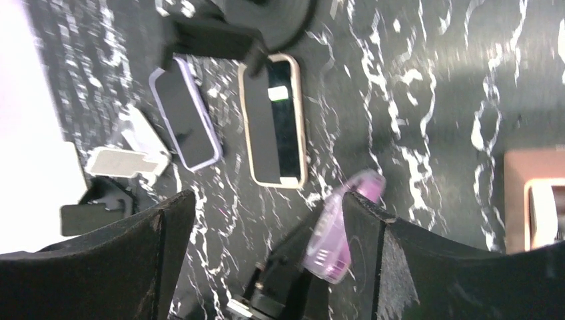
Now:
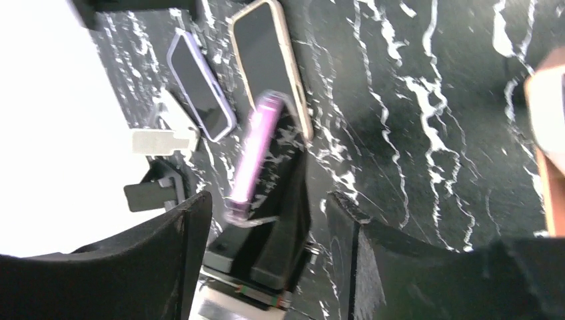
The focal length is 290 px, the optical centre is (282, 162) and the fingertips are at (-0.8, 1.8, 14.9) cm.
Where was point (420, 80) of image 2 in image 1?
[413, 151]
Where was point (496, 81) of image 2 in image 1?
[470, 164]
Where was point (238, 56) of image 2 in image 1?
[243, 97]
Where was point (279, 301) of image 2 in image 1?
out of view
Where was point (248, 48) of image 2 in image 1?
[256, 93]
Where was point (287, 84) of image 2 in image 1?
[293, 131]
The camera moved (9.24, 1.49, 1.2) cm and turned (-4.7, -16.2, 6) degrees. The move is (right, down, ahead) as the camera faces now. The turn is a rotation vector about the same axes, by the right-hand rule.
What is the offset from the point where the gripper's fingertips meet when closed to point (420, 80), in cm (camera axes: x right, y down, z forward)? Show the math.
Match in image 1: (413, 151)
Lens distortion: small
Without the rotation = (413, 151) rotated by (4.7, 16.2, -6) degrees = (528, 101)
Disparity in x = 528 − 420 = 108 px
Pixels from centre = 528 − 282 = 246 px
Depth = (focal length × move right − pixels from centre × move ahead) ÷ disparity = (290 × 9.24 − 246 × 1.2) ÷ 108 = (2679.6 − 295.2) ÷ 108 = 2384.4 ÷ 108 = 22.1 cm
Right of the camera ≈ 10.6 cm
Down from the camera ≈ -6.3 cm
Offset = (right, down, depth) − fingertips = (10.6, -6.3, 22.1) − (-0.8, 1.8, 14.9) = (11.4, -8.1, 7.2) cm
Between the fingers? no
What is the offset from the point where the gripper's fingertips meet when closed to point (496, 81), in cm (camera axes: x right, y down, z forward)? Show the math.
Match in image 1: (470, 164)
Lens distortion: small
Without the rotation = (470, 164) rotated by (4.7, 16.2, -6) degrees = (617, 107)
Disparity in x = 617 − 496 = 121 px
Pixels from centre = 617 − 282 = 335 px
Depth = (focal length × move right − pixels from centre × move ahead) ÷ disparity = (290 × 9.24 − 335 × 1.2) ÷ 121 = (2679.6 − 402) ÷ 121 = 2277.6 ÷ 121 = 18.8 cm
Right of the camera ≈ 14.1 cm
Down from the camera ≈ -5.4 cm
Offset = (right, down, depth) − fingertips = (14.1, -5.4, 18.8) − (-0.8, 1.8, 14.9) = (14.9, -7.2, 3.9) cm
Between the fingers? no
